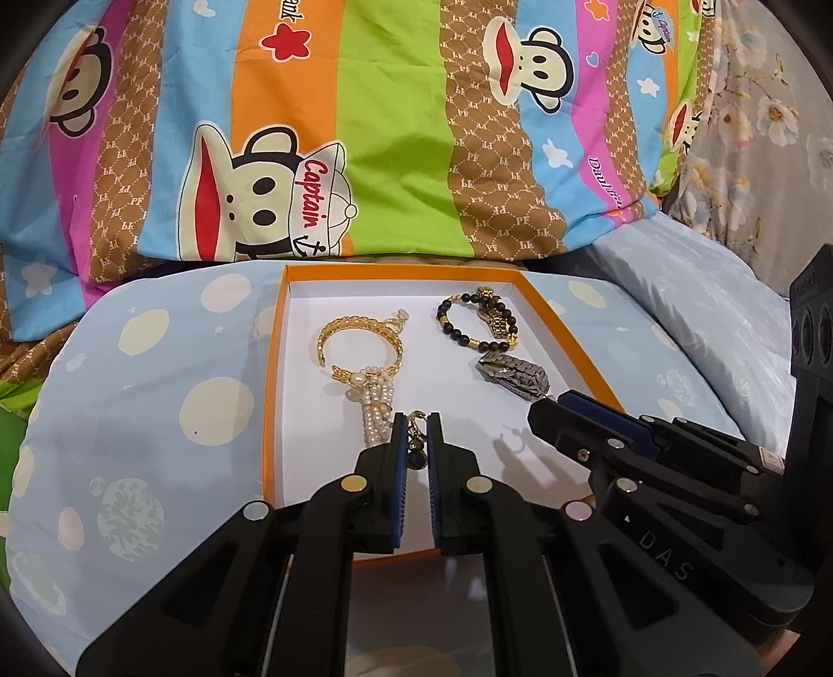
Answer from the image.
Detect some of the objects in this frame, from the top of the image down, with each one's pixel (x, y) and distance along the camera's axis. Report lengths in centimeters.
1. pearl bracelet: [371, 387], 18.9 cm
2. white orange box: [313, 436], 16.6 cm

